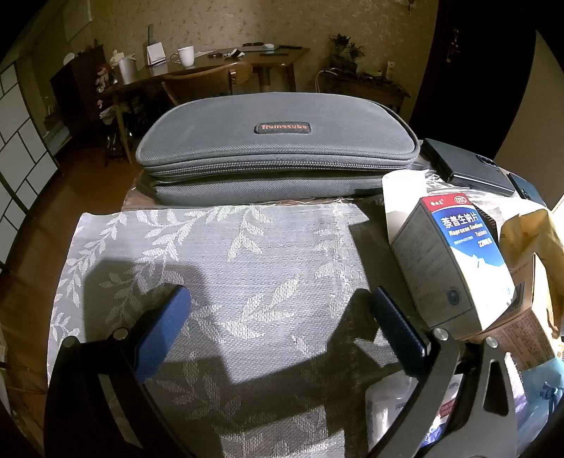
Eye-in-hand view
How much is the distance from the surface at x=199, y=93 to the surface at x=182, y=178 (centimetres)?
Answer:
Roughly 84.1 cm
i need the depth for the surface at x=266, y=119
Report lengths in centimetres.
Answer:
Roughly 14.7 cm
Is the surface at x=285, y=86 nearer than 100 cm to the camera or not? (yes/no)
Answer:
No
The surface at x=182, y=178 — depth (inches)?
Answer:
Roughly 5.3 in
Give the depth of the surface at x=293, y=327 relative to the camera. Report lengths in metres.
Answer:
Roughly 0.105 m
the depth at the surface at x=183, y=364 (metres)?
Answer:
Roughly 0.090 m
